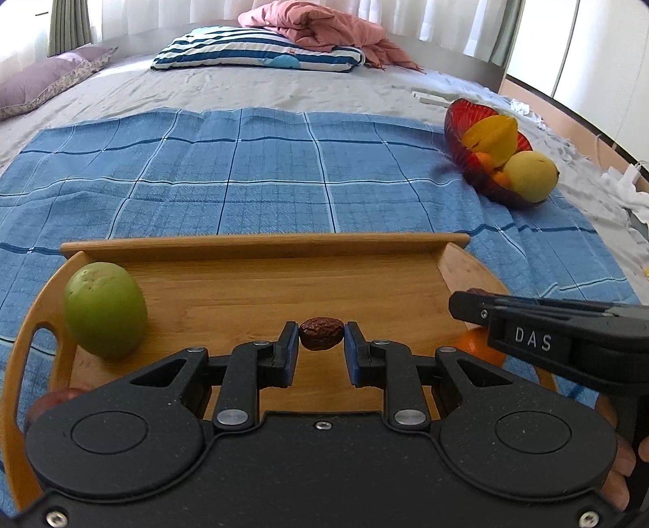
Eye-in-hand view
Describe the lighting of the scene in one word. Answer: Bright
Checking: how far is the striped pillow seen at (252, 55) from my camera right now? In m, please. Answer: 0.765
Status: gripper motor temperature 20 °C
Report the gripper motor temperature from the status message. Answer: 20 °C
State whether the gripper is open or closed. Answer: The gripper is closed around a small object.
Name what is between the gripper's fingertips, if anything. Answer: a wrinkled reddish-brown date
which is deeper the green fruit seen at (104, 308) or the blue checked cloth seen at (264, 174) Answer: blue checked cloth
